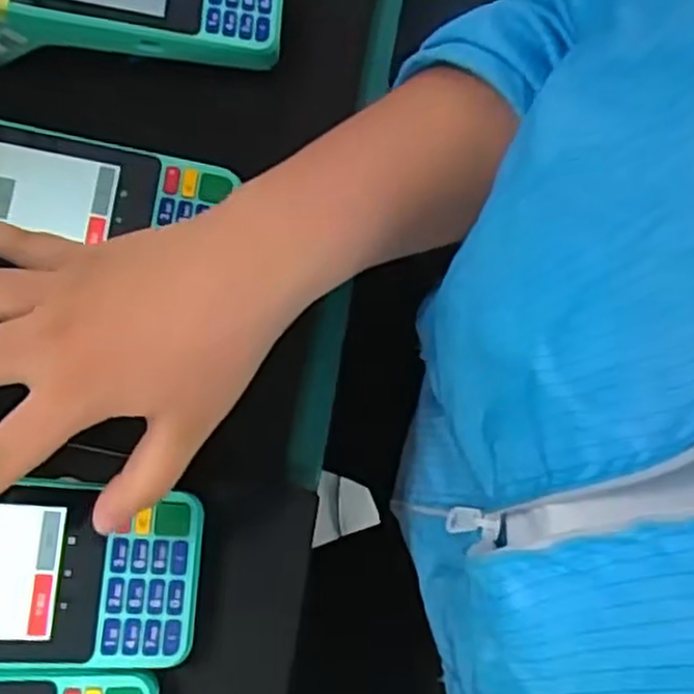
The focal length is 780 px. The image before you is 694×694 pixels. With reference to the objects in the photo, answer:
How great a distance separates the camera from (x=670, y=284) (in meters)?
0.219

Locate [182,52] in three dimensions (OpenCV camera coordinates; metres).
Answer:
(-0.084, -0.151, 0.388)

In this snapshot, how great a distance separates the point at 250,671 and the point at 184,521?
7.3 centimetres

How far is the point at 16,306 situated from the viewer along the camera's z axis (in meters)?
0.284

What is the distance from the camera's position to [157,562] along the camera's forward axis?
333mm

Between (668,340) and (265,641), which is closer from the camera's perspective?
(668,340)

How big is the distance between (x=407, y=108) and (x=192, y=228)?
0.367ft

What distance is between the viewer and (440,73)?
1.117 feet

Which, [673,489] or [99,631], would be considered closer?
[673,489]

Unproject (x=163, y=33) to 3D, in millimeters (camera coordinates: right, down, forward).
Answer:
(-91, -155, 374)

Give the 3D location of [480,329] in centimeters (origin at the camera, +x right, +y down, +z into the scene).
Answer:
(4.9, -0.7, 28.8)

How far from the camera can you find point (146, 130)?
0.523 meters

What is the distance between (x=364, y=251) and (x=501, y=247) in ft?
0.209

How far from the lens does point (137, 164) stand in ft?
1.174

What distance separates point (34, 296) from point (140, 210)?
0.086m

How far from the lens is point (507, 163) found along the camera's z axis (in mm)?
277

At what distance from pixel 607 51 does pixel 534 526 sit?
154 mm

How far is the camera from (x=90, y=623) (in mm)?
320

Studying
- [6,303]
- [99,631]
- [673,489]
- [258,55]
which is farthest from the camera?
[258,55]

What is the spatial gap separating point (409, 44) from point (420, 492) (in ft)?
1.244

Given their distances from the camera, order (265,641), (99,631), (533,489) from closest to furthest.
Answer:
(533,489)
(99,631)
(265,641)

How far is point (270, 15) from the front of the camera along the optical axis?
0.390m

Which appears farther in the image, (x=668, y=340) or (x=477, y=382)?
(x=477, y=382)
